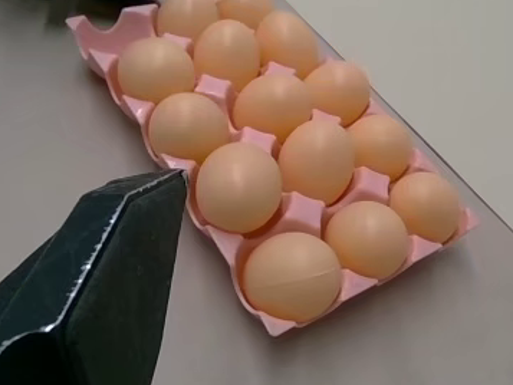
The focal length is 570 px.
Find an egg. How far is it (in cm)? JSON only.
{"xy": [292, 275], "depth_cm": 23.6}
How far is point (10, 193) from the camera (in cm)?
27.5
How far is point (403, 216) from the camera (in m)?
0.288
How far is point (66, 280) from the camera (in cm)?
6.1
